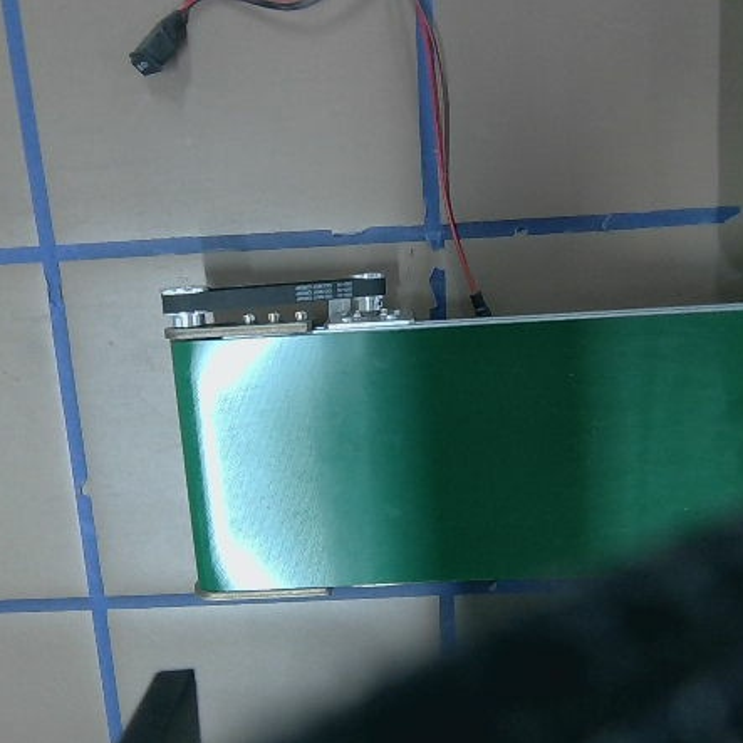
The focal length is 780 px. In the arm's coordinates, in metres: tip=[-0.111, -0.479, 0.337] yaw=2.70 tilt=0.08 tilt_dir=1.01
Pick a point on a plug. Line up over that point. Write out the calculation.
Plug: at (158, 47)
Spot straight below the gripper: (397, 413)
Offset right in the image ≈ -0.131 m
Offset up in the image ≈ 0.205 m
Image right, in the arm's axes = (cos(yaw), sin(yaw)) = (cos(2.70), sin(2.70)) = (-0.904, 0.427)
Image up, in the arm's axes = (-sin(yaw), cos(yaw)) = (-0.427, -0.904)
Move = offset right × image right + offset up × image up = -0.131 × (-0.904, 0.427) + 0.205 × (-0.427, -0.904) = (0.031, -0.241) m
Goal = tip + move = (-0.111, -0.479) + (0.031, -0.241) = (-0.080, -0.720) m
Distance to move = √(0.031² + (-0.241)²) = 0.243 m
Lined up to begin with (within 0.02 m)? 0.243 ≥ 0.02, so no
